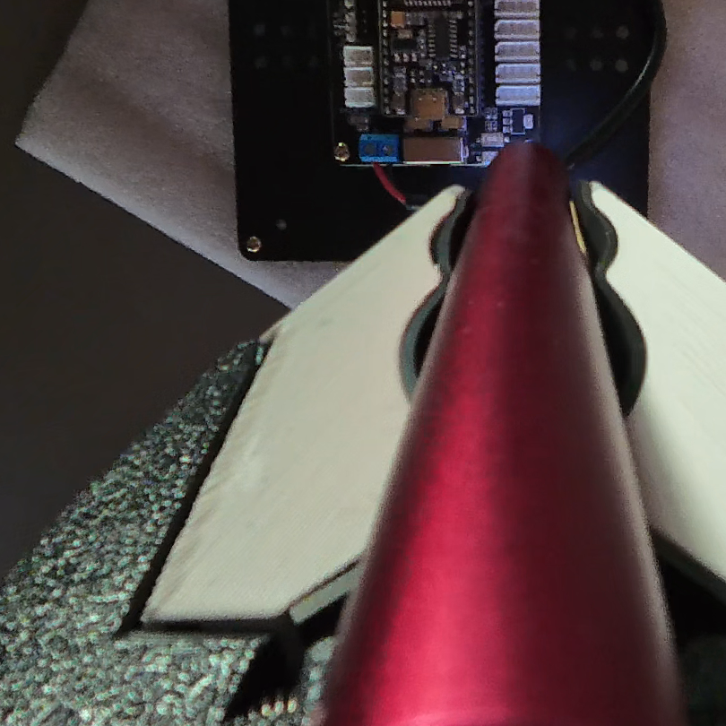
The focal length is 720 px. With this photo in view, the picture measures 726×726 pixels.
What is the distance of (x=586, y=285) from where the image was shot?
0.09m

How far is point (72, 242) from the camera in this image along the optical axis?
0.27 m

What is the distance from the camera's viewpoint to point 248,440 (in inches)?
3.41

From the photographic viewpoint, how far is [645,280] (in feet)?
0.32

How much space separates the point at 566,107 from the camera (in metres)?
0.21

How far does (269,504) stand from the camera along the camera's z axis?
0.261ft

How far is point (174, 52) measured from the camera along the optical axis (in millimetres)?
240
